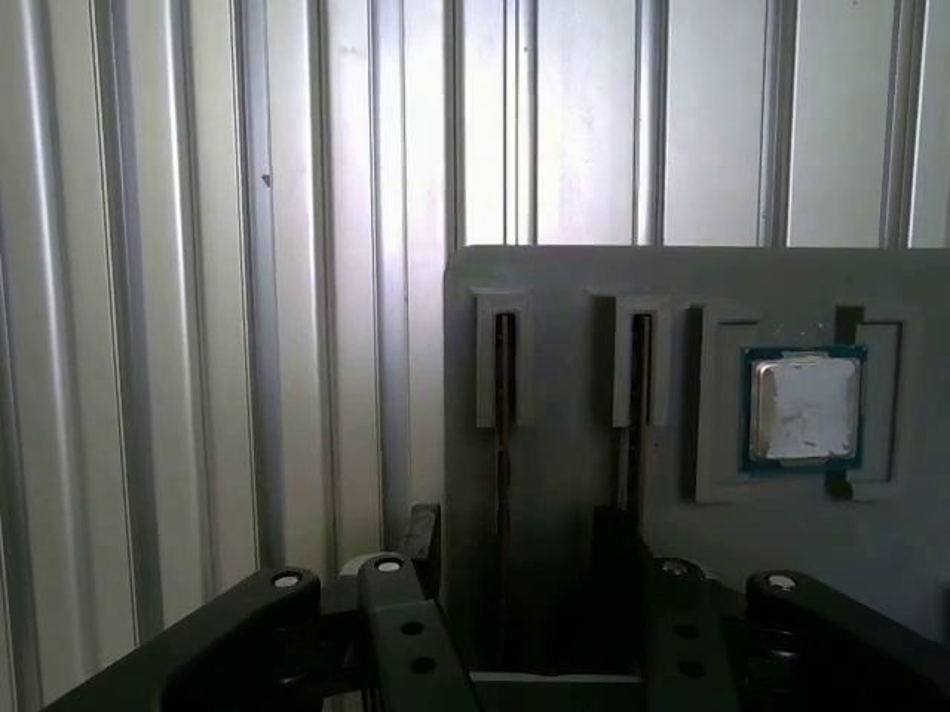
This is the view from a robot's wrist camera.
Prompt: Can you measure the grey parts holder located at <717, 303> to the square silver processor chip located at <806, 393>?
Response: 3.6 centimetres.

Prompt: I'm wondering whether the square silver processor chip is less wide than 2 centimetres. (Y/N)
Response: N.

